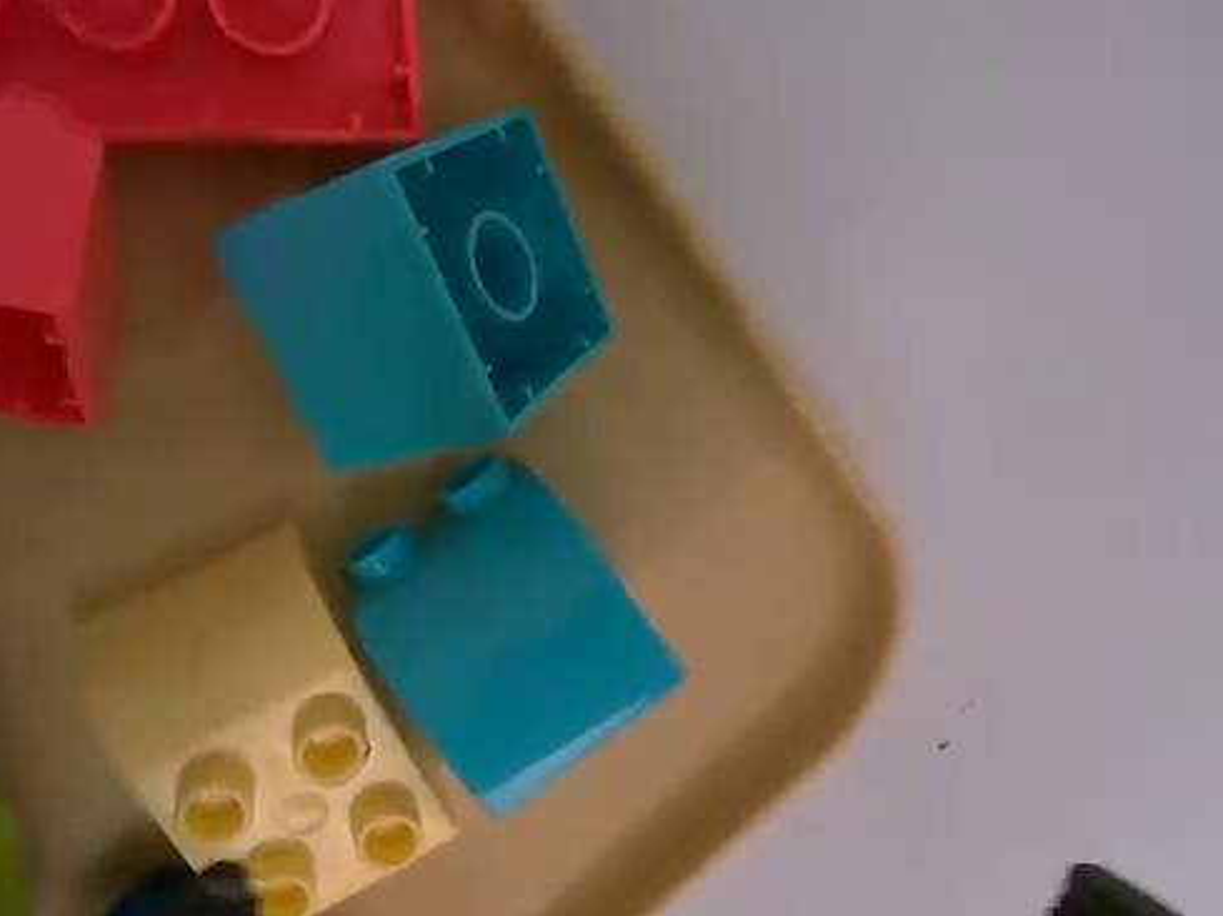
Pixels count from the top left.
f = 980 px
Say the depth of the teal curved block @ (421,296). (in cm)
10.6 cm.

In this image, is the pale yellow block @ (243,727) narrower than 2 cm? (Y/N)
N.

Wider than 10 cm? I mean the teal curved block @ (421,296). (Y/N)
N.

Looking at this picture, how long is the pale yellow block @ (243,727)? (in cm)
5.0 cm.

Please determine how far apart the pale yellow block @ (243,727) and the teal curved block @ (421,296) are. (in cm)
6.0 cm.

